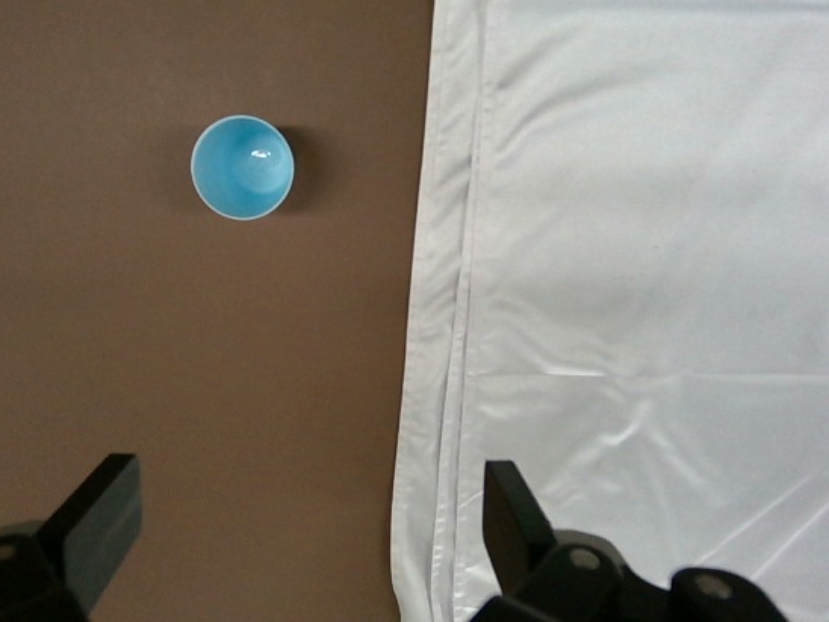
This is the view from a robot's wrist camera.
If I rotate the picture 270 degrees clockwise, is the gripper below or above the blue cup? Answer in JSON.
=> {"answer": "above"}
If a vertical line through the gripper splits the frame and I delete the piece holding the blue cup, is it the left or right piece that gets deleted? Answer in JSON.
=> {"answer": "left"}
